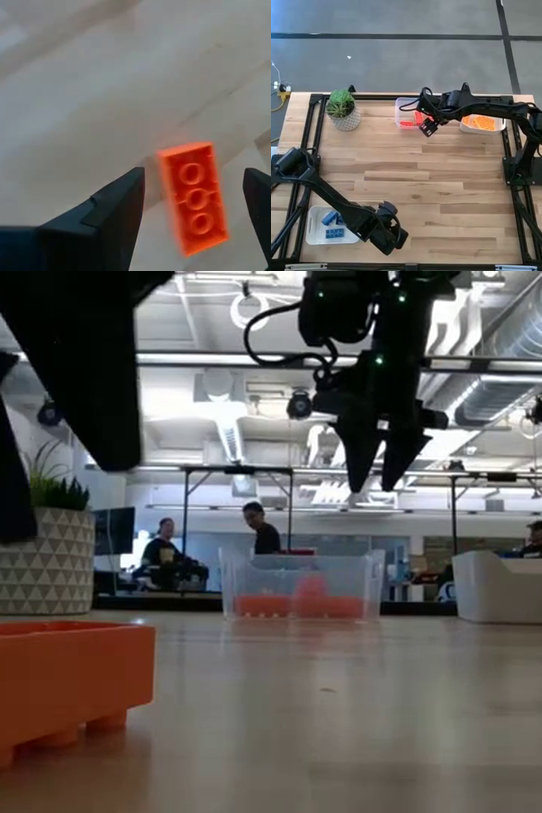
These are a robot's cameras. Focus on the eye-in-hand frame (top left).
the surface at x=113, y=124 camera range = 6.0 inches
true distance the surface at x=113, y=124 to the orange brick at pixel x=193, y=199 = 2.6 inches
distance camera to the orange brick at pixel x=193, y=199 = 5.6 inches
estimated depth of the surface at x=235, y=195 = 6.6 inches
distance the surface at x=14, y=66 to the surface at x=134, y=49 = 2.6 inches
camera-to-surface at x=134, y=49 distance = 6.0 inches
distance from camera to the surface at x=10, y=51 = 5.6 inches
